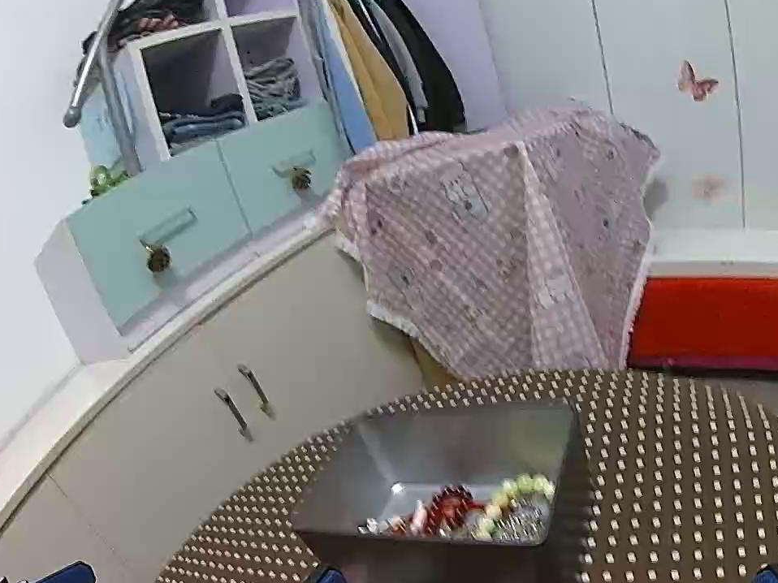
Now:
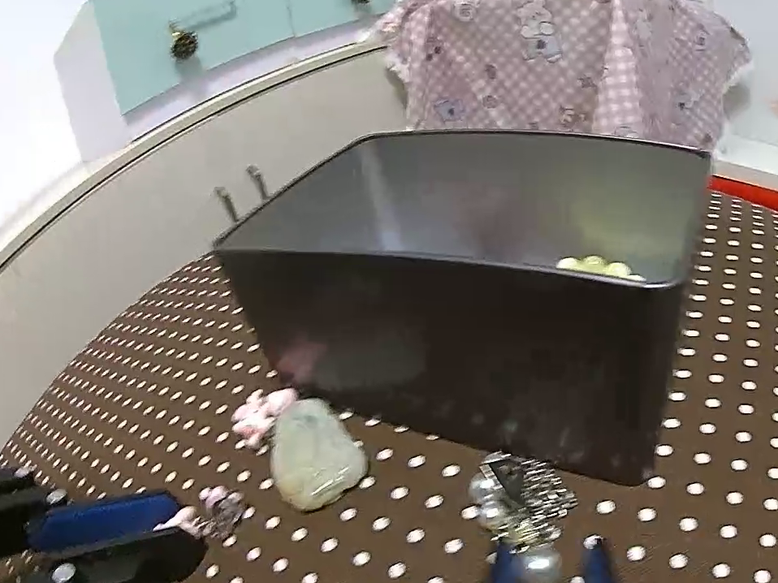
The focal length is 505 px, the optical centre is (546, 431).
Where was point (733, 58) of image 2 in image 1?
[644, 159]
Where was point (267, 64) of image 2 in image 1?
[233, 263]
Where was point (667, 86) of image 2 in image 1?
[589, 211]
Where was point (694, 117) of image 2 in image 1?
[620, 229]
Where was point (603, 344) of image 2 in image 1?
[521, 563]
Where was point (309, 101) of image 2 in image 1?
[278, 295]
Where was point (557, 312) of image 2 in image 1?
[494, 554]
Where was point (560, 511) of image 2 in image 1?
out of view
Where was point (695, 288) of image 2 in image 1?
[598, 472]
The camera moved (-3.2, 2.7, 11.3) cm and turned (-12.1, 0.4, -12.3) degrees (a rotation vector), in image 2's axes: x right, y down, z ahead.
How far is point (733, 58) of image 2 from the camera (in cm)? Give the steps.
Same point in image 1: (644, 159)
Lens distortion: too large to triangulate
Depth by eye ≈ 97.4 cm
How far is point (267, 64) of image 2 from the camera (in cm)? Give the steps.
Same point in image 1: (233, 263)
Lens distortion: too large to triangulate
Depth by eye ≈ 63.0 cm
